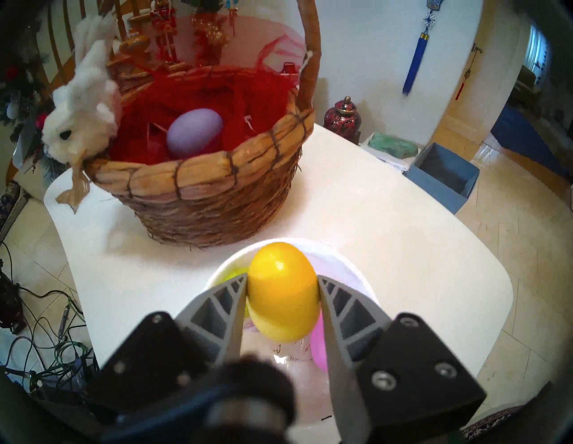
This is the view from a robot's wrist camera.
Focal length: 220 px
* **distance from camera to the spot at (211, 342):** 6.9 centimeters
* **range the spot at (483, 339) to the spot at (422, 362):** 23.1 centimeters
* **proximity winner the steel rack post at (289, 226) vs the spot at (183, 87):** no steel rack post visible
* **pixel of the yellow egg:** (284, 290)
